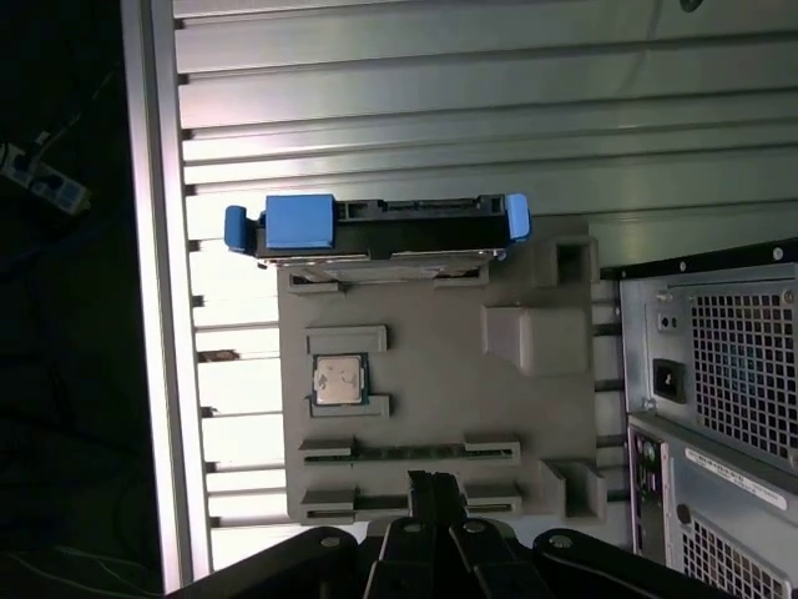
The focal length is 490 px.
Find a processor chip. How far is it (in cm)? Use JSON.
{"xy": [339, 381], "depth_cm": 33.3}
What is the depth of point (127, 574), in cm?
117.9
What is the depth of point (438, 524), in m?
0.117
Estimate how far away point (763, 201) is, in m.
0.348
